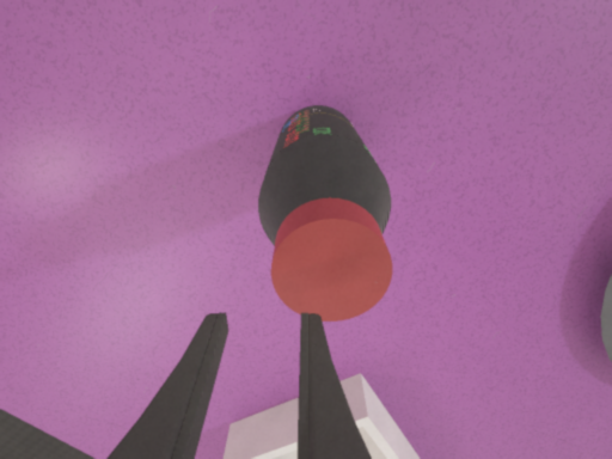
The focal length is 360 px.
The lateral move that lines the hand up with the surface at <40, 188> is 0.155 metres to the left.
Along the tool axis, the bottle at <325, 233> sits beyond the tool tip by 0.010 metres.
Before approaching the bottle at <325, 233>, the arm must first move 0.014 metres to the right and 0.018 metres up.
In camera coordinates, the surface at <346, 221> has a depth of 0.081 metres.
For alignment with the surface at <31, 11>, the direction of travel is left.
